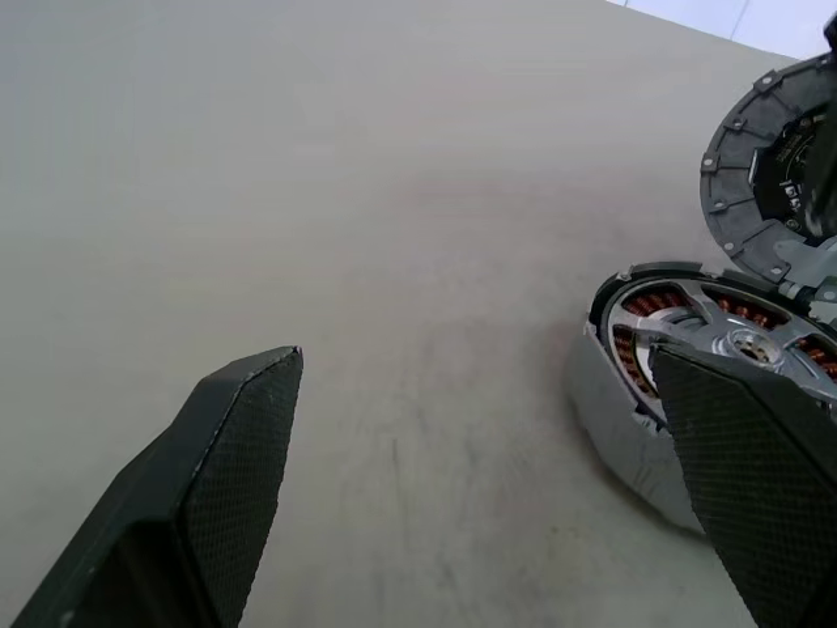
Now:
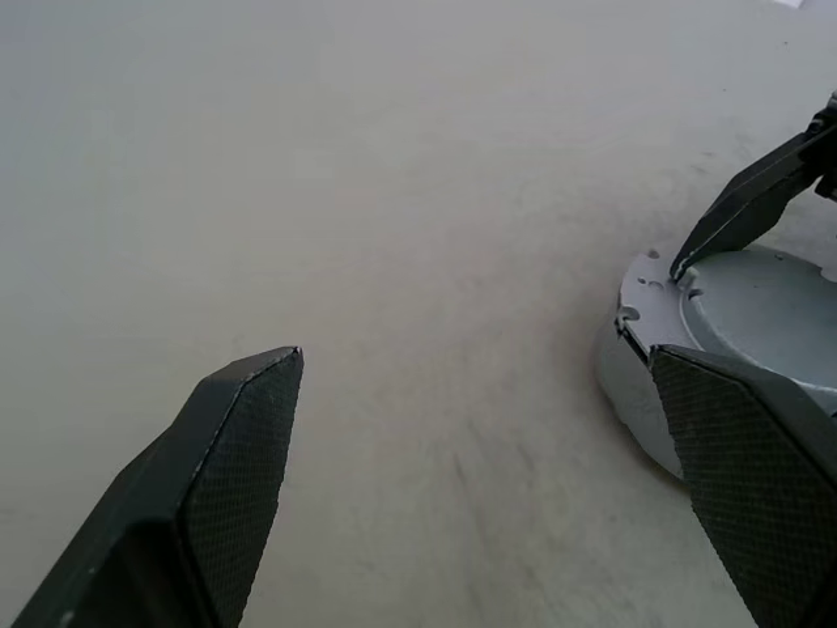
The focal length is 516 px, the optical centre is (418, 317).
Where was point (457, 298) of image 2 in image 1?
[506, 314]
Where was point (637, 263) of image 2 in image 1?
moved
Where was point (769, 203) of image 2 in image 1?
moved
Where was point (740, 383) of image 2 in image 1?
on the gripper
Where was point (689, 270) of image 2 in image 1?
moved
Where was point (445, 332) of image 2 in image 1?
[491, 345]
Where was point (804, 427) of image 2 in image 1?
on the gripper
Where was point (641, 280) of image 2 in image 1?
moved
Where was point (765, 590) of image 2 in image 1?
on the gripper
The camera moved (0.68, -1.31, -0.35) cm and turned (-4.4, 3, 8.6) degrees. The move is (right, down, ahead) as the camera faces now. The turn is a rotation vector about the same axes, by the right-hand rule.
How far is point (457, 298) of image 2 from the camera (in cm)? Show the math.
Same point in image 1: (506, 314)
Lens distortion: small
Corrected for the turn = (506, 314) rotated by (4.4, -3, -8.6) degrees = (474, 263)
Parallax in y = 263 − 298 = -35 px
Pixels from centre = 263 − 317 = -54 px
Depth = (focal length × move down − pixels from centre × move ahead) / parallax = (516 × (-1.31) − (-54) × (-0.35)) / (-35) = (-675.96 − 18.9) / (-35) = -694.86 / (-35) = 19.9 cm
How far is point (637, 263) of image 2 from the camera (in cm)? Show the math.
Same point in image 1: it moved, so can't triangulate
Depth by eye ≈ 17.4 cm
